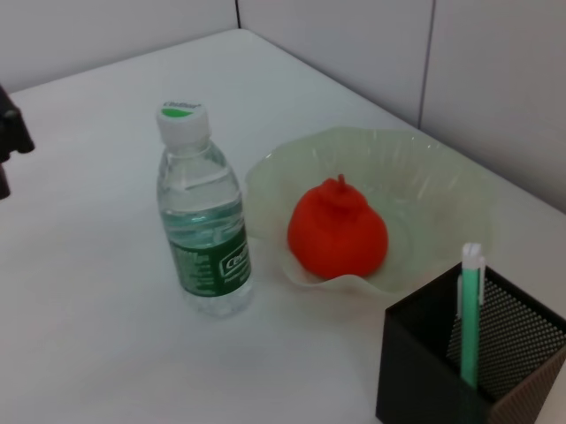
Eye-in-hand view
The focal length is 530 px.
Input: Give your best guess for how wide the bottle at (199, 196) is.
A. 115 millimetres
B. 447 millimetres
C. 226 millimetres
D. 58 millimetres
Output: D
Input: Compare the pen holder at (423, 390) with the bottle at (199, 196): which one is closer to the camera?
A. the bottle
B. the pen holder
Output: B
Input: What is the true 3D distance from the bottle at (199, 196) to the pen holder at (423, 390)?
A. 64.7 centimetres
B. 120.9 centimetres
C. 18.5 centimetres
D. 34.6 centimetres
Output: C
